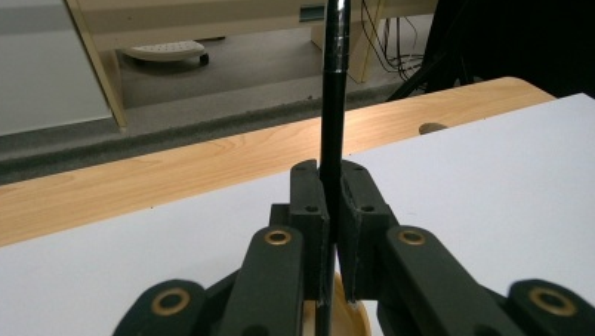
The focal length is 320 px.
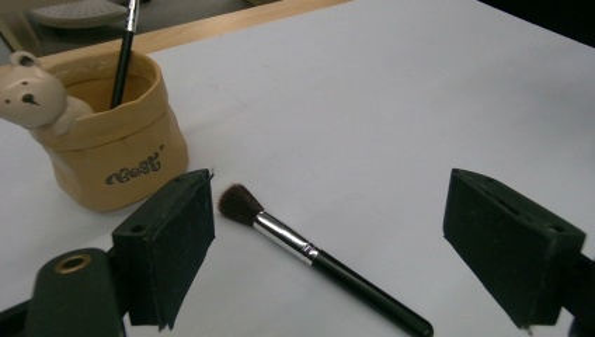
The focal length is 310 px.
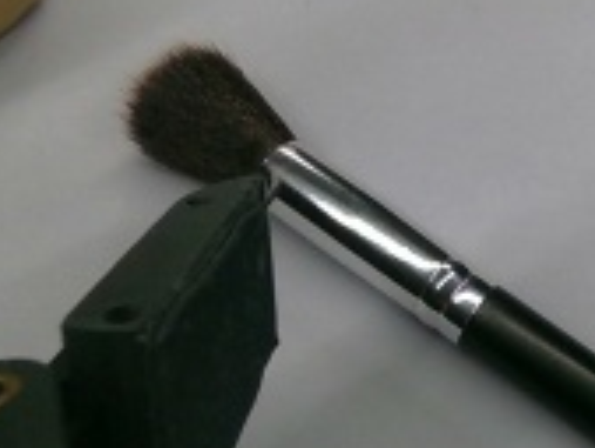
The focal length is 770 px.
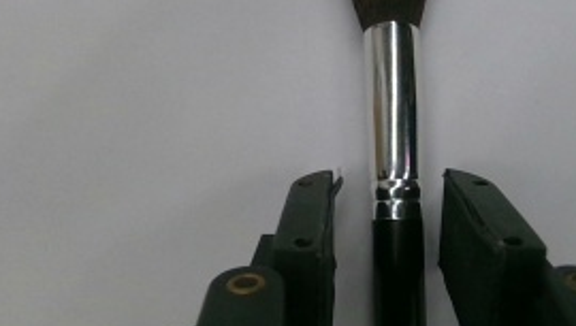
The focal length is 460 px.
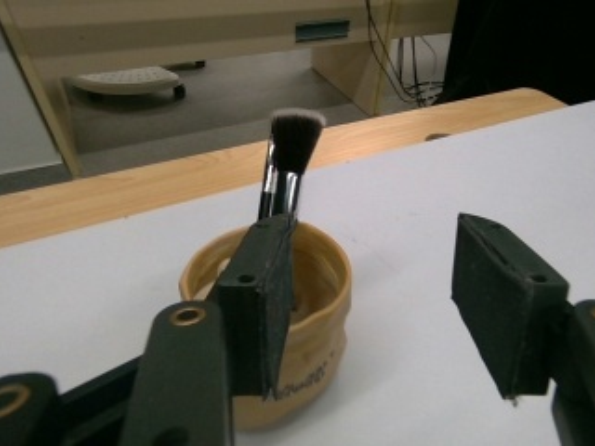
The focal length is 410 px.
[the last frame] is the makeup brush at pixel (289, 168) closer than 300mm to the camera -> yes
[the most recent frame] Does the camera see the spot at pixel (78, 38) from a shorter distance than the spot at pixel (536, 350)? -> no
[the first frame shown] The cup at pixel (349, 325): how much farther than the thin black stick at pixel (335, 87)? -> 56mm.
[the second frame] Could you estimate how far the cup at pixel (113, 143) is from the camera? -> It's about 170mm away.
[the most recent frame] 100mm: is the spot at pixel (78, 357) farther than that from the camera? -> yes
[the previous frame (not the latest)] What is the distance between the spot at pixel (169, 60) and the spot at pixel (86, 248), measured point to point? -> Around 52mm.
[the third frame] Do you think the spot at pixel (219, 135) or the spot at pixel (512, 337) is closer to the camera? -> Closer: the spot at pixel (512, 337)
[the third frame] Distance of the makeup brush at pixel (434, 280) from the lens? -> Roughly 125mm from the viewpoint.
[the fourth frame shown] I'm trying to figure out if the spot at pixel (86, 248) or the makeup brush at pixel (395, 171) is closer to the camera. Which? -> The makeup brush at pixel (395, 171) is closer.
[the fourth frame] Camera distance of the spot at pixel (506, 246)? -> It's about 66mm away.
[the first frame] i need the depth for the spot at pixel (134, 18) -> Depth: 1082mm.
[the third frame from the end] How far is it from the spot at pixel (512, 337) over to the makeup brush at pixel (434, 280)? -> Just about 16mm.
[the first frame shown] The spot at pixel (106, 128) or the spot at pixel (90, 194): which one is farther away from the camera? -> The spot at pixel (106, 128) is deeper.
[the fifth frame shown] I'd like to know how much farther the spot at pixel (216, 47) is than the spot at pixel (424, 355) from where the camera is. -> About 1077mm further away.
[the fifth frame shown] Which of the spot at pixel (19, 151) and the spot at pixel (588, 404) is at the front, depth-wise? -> The spot at pixel (588, 404) is closer to the camera.
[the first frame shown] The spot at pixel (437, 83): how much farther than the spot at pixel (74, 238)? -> It's 1181mm deeper.
